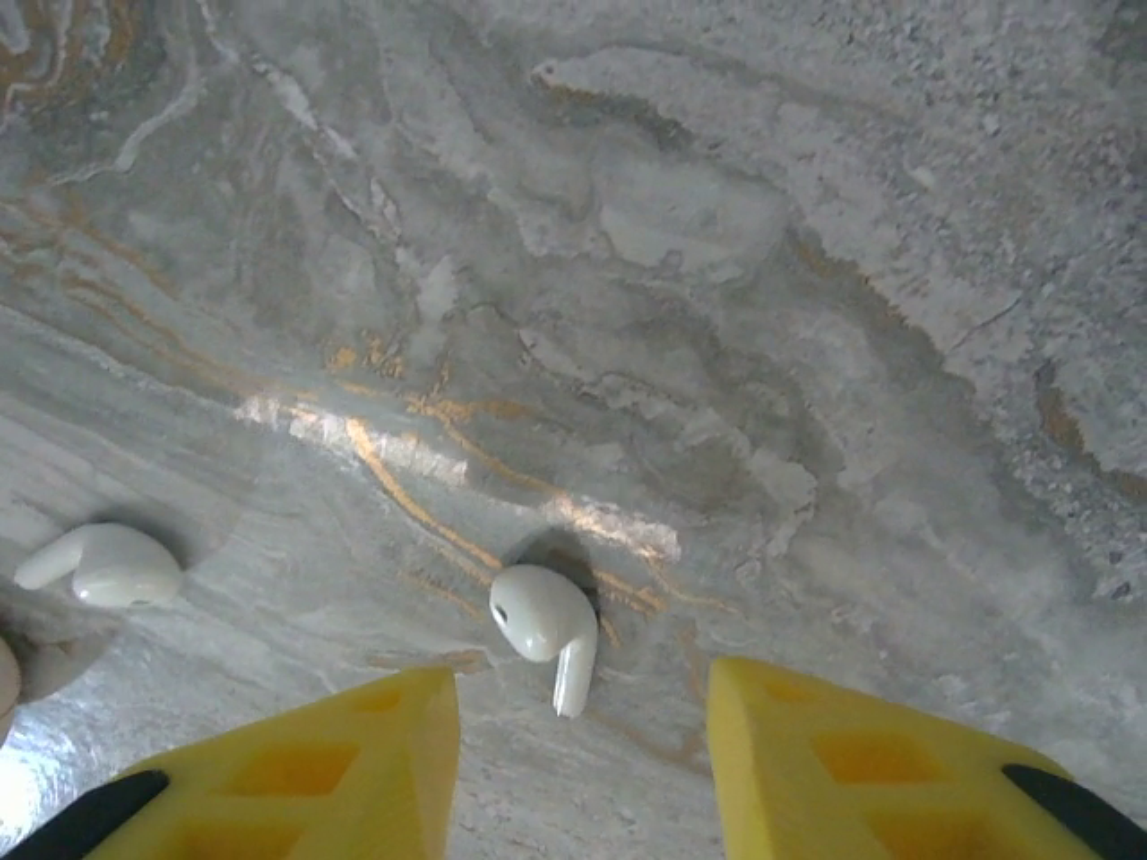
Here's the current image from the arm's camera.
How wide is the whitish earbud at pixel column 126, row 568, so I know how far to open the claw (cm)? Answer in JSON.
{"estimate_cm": 1.4}
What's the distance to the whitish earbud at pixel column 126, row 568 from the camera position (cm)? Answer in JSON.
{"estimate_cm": 12.2}
